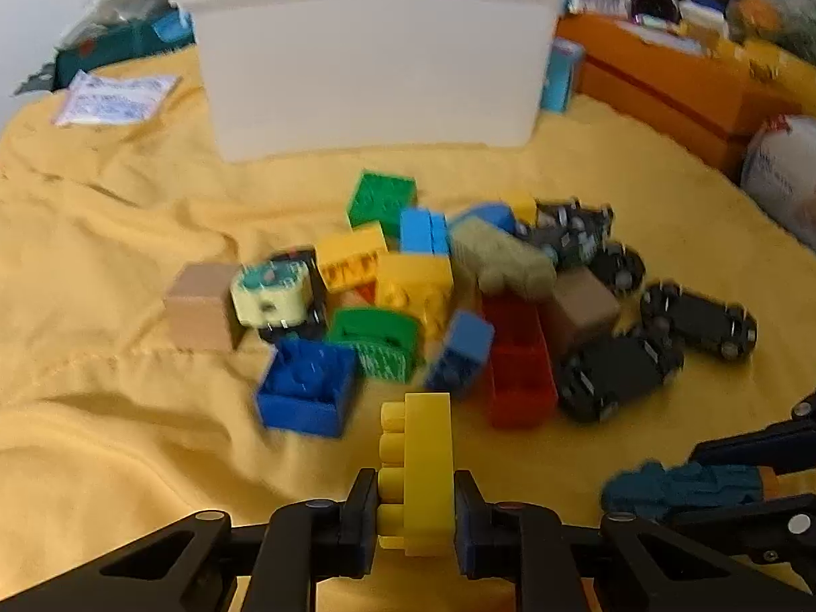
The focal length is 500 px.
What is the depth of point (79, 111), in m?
0.359
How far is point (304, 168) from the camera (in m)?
0.316
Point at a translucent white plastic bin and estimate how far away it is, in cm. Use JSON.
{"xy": [319, 54], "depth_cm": 27.1}
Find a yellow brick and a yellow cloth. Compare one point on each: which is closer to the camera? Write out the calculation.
Yellow brick: at (349, 257), depth ≈ 21.1 cm
Yellow cloth: at (47, 427), depth ≈ 16.3 cm
Depths: 16.3 < 21.1
Closer to the camera: yellow cloth
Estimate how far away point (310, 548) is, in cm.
8.3
